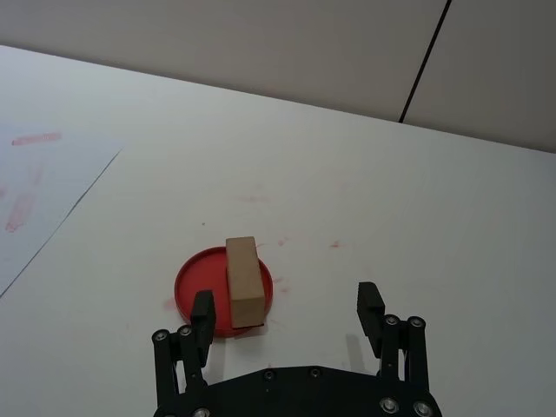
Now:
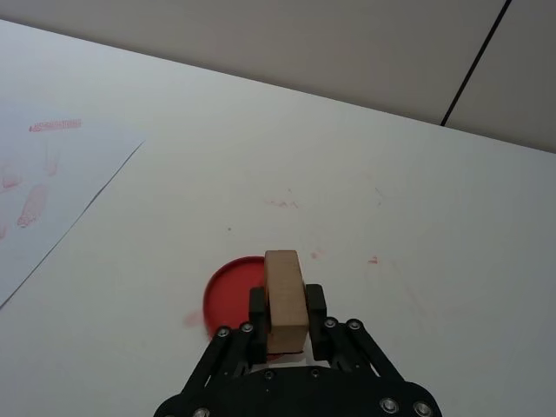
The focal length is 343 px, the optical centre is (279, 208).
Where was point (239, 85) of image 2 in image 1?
[210, 94]
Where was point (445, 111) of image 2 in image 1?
[402, 109]
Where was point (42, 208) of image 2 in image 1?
[27, 214]
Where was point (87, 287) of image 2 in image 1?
[72, 282]
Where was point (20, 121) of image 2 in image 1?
[3, 136]
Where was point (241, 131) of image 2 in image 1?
[212, 136]
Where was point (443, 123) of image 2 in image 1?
[401, 120]
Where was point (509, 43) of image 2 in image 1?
[452, 45]
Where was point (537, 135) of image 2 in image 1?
[486, 126]
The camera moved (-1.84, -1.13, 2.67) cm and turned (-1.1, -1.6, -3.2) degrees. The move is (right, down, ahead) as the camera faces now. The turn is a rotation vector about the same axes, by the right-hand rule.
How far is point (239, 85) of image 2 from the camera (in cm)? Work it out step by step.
Match in image 1: (210, 94)
Lens distortion: small
Without the rotation = (210, 94) rotated by (1.1, 1.6, 3.2) degrees = (226, 84)
Disparity in x = 226 - 239 = -13 px
Pixels from centre = 226 - 279 = -53 px
Depth = (focal length * move right - pixels from centre * move ahead) / disparity = (343 * (-1.84) - (-53) * 2.67) / (-13) = (-631.12 - (-141.51)) / (-13) = -489.61 / (-13) = 37.7 cm
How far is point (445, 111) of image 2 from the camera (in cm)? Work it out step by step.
Match in image 1: (402, 109)
Lens distortion: small
Without the rotation = (402, 109) rotated by (1.1, 1.6, 3.2) degrees = (419, 108)
Disparity in x = 419 - 445 = -26 px
Pixels from centre = 419 - 279 = 140 px
Depth = (focal length * move right - pixels from centre * move ahead) / disparity = (343 * (-1.84) - 140 * 2.67) / (-26) = (-631.12 - 373.8) / (-26) = -1004.92 / (-26) = 38.7 cm
